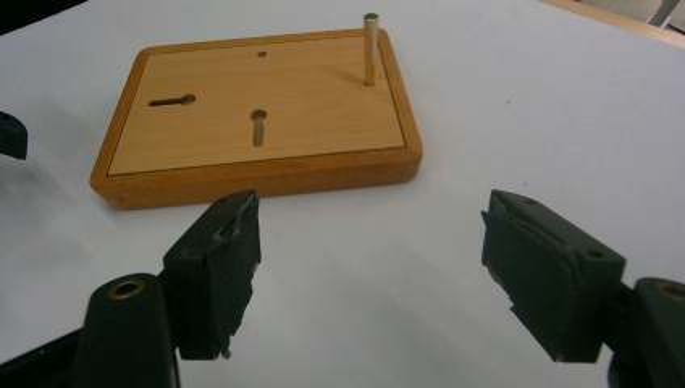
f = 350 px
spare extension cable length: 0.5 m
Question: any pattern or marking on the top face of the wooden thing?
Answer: It has two keyhole-shaped slots and a small round hole in it.

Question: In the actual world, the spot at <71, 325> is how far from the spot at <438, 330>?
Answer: approx. 16.4cm

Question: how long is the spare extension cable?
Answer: 0.5 m

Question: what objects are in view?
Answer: A wooden board with a metal pin standing in it, a pale tabletop and dark gripper fingers.

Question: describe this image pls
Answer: Two dark gripper fingers are open over a pale table, with a wooden board holding an upright metal pin beyond them.

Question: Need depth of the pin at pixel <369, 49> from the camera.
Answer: approx. 20.2cm

